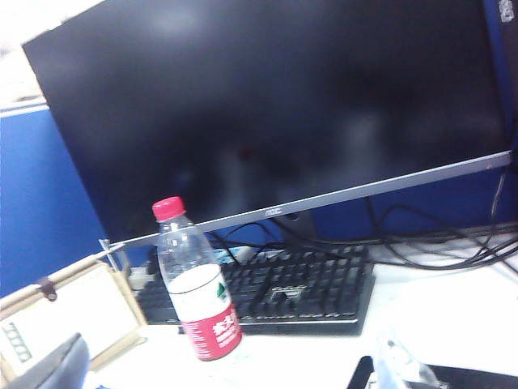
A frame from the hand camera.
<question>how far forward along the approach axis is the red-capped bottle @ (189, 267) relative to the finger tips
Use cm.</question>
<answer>About 24.1 centimetres.</answer>
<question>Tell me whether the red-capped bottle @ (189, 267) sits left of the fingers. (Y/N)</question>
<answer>Y.</answer>
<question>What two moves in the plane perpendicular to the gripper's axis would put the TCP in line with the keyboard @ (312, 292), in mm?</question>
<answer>66 millimetres to the right, then 280 millimetres down.</answer>
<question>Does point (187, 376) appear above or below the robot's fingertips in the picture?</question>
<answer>Below.</answer>
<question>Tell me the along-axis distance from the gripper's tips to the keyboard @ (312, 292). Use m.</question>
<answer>About 0.282 metres.</answer>
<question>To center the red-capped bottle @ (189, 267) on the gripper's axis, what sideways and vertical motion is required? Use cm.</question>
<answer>7.8 centimetres to the left, then 20.2 centimetres down.</answer>
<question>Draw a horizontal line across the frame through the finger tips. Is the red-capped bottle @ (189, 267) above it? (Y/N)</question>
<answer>Y.</answer>
